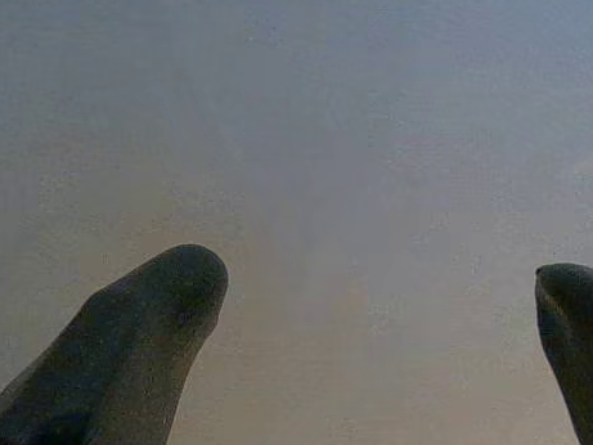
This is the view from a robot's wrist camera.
Need to know if pixel <450, 175> is further from the camera than pixel <196, 85>. Write 1 for yes and 0 for no.
1
Is pixel <351, 187> more remote from the camera than pixel <387, 299>? Write 1 for yes and 0 for no.
0
How far does the camera sit from pixel <329, 243>? Give it in metres. Number only.
0.317
